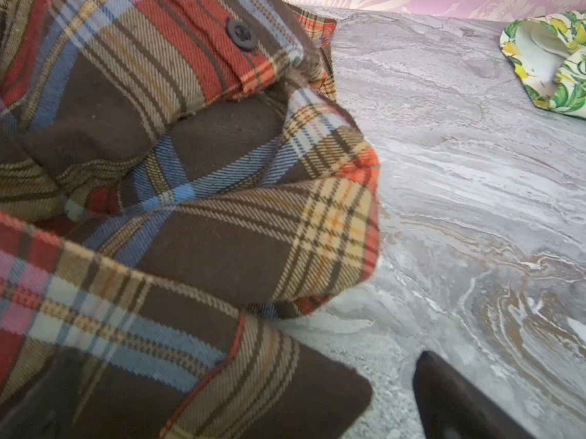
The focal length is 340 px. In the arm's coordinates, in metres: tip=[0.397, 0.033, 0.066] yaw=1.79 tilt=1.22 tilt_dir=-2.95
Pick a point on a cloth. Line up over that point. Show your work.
Cloth: pixel (105, 185)
Going straight down, the gripper lands at: (243, 373)
Gap right in the image ≈ -0.050 m
Gap up in the image ≈ 0.056 m
Image right, in the arm's axes = (cos(yaw), sin(yaw)) = (cos(1.79), sin(1.79)) = (-0.217, 0.976)
Image up, in the arm's axes = (-sin(yaw), cos(yaw)) = (-0.976, -0.217)
Move = gap right · image right + gap up · image up = -0.050 · (-0.217, 0.976) + 0.056 · (-0.976, -0.217) = (-0.044, -0.061) m
Target = tip + move = (0.397, 0.033) + (-0.044, -0.061) = (0.353, -0.028) m
Distance to move = √((-0.044)² + (-0.061)²) = 0.075 m
Lined up before moving (within 0.02 m)? 0.075 ≥ 0.02, so no
